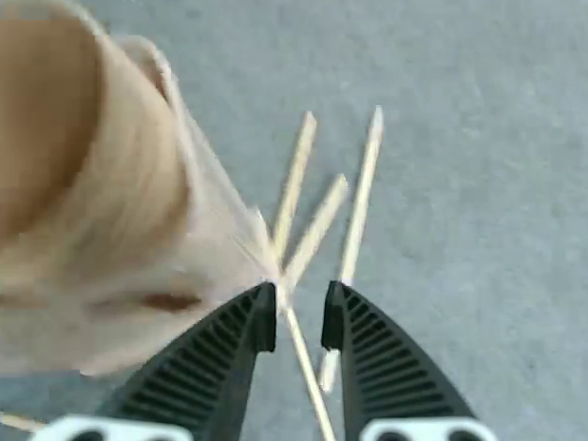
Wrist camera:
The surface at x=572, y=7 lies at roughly 13 inches from the camera.
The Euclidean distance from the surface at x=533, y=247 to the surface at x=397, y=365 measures 9 inches.
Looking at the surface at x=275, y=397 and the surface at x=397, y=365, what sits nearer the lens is the surface at x=397, y=365.
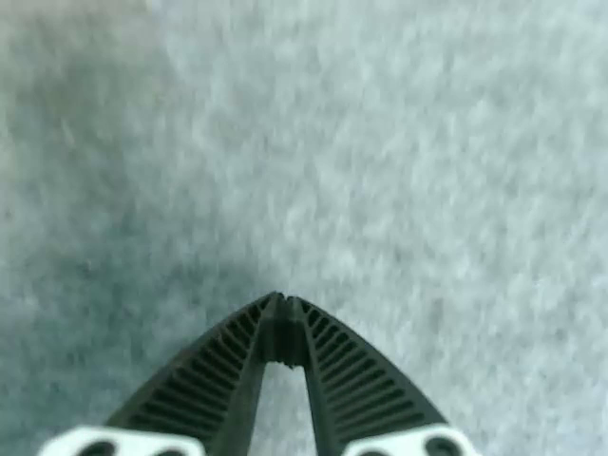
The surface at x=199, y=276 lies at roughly 6 inches from the camera.
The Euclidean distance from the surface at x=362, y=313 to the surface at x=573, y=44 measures 5 inches.
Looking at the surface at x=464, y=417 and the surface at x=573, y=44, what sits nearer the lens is the surface at x=464, y=417.
